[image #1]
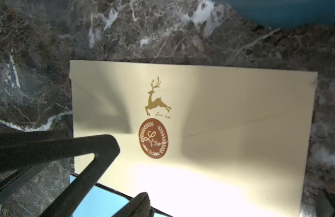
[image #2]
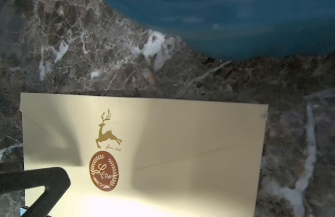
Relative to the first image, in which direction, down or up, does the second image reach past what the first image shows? Up.
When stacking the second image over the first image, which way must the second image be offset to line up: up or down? Up.
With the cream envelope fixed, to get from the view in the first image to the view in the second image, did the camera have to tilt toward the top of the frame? Yes.
